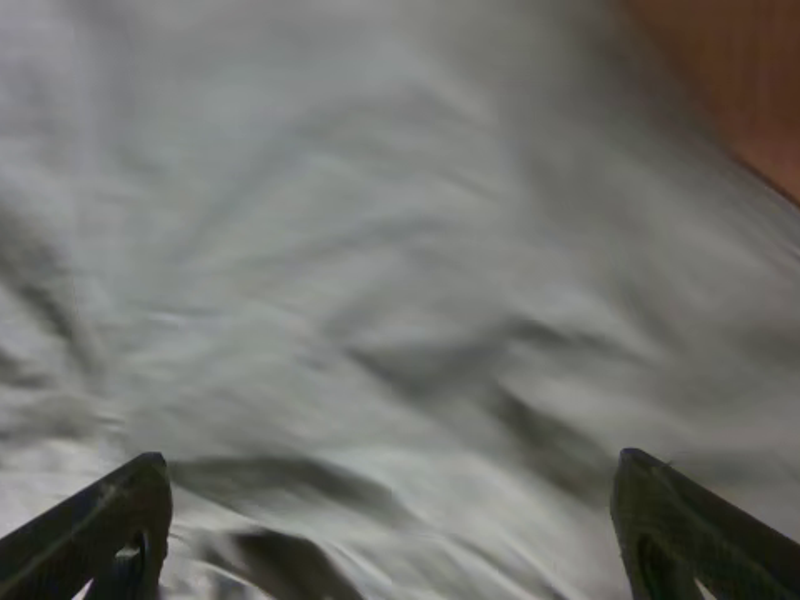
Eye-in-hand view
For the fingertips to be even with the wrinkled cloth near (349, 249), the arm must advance fifteen centimetres.
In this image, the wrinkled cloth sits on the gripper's left.
